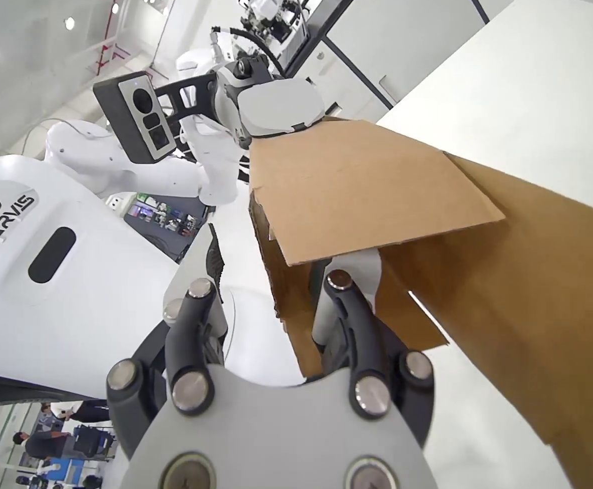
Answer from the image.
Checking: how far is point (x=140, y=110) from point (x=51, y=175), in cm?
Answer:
24.0 centimeters
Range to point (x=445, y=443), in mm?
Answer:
293 millimeters
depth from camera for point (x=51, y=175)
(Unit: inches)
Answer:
11.8 inches
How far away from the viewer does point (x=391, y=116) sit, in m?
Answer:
0.611 meters
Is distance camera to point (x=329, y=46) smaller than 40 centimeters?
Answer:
no
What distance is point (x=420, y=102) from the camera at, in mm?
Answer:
546 millimeters
